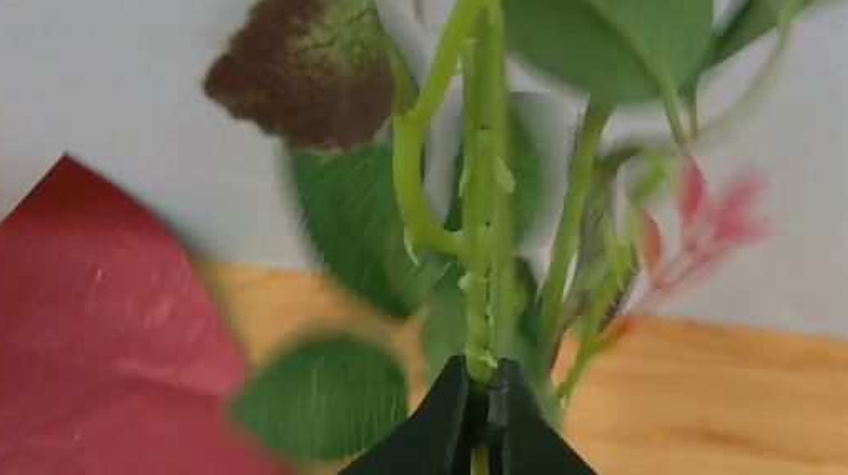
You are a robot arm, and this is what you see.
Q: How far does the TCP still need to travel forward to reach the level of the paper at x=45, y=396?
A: 135 mm
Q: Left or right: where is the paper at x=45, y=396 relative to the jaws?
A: Left
